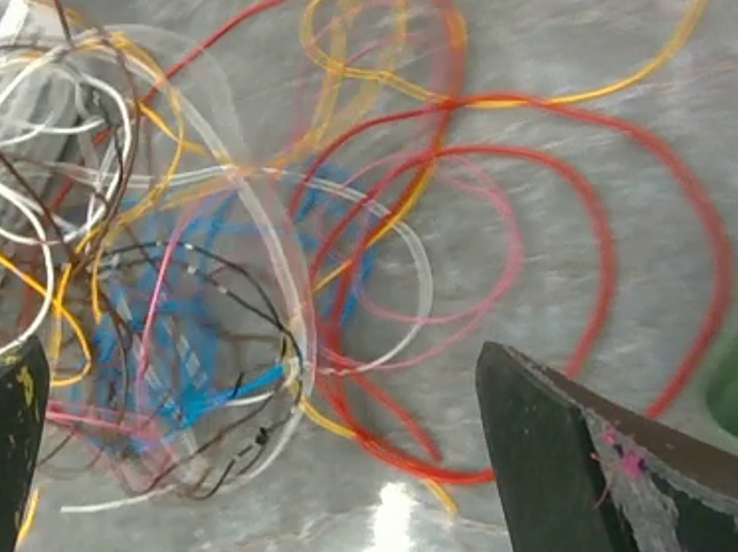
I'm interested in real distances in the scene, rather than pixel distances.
The vector from point column 333, row 448 to point column 578, row 137 has a length of 7.4 inches.
In this image, the depth of point column 638, row 349 is roughly 13.3 inches.
The distance between the lens and point column 305, row 111 is 17.4 inches.
The 3D distance between point column 384, row 12 and point column 683, row 359 comes to 9.7 inches.
Point column 157, row 264 appears at a camera distance of 17.5 inches.
